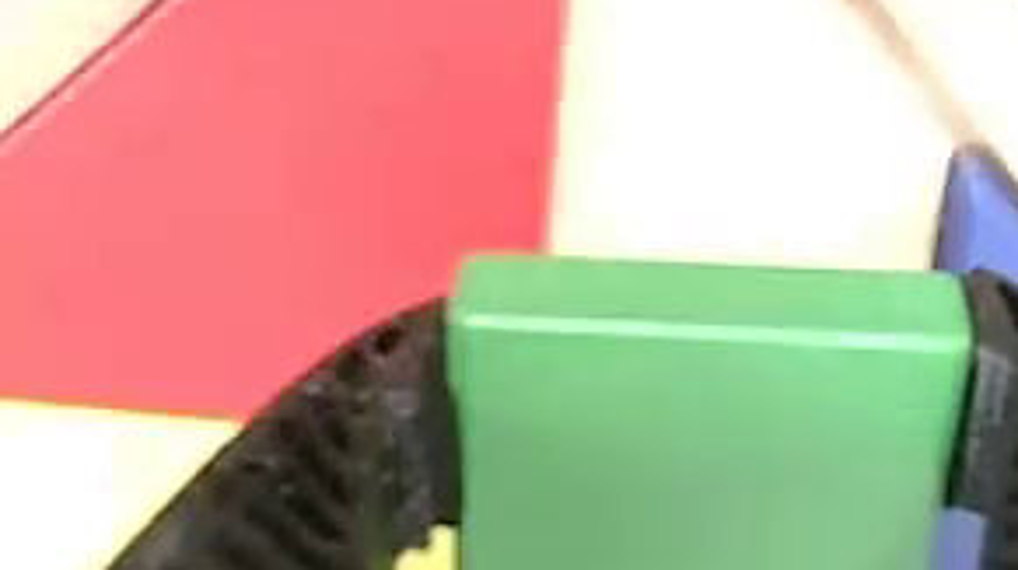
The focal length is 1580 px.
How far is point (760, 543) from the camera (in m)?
0.126
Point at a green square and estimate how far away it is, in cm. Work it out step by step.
Position in the image: (704, 466)
Edge pixels: (460, 466), (950, 485)
Size in pixels = √((950 − 460)² + (485 − 466)²) = 490 px
Physical size ≈ 3.8 cm
Distance = focal length × physical size / size in pixels = 1580 × 3.8 / 490 = 12.3 cm
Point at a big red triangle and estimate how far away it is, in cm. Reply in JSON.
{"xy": [274, 138], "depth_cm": 13.7}
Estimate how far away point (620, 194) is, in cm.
14.1
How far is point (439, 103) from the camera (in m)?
0.136
